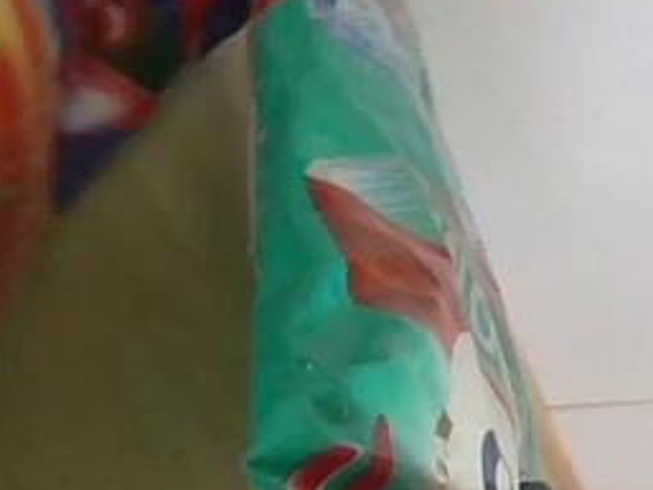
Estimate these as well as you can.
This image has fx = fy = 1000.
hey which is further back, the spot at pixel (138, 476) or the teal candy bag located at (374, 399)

The spot at pixel (138, 476)

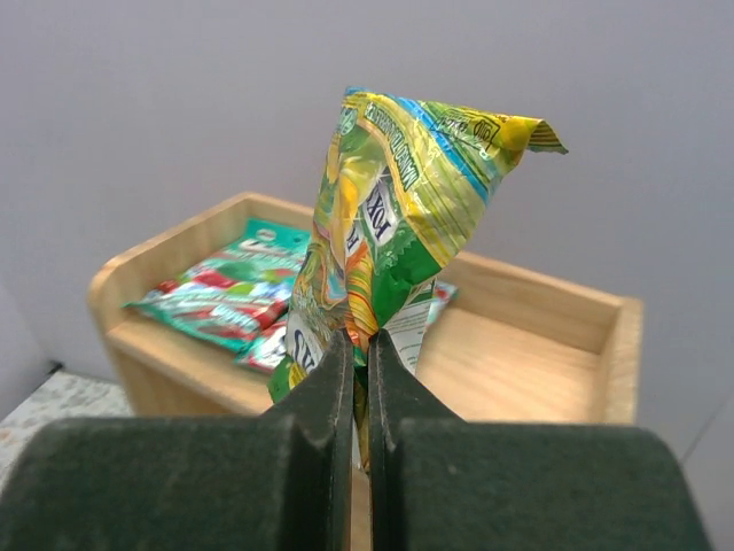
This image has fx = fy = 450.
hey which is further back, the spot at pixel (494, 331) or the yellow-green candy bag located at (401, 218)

The spot at pixel (494, 331)

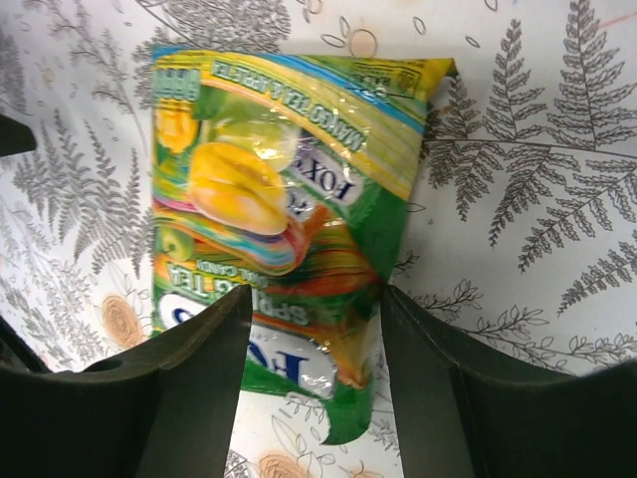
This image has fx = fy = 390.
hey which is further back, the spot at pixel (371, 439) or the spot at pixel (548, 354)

The spot at pixel (371, 439)

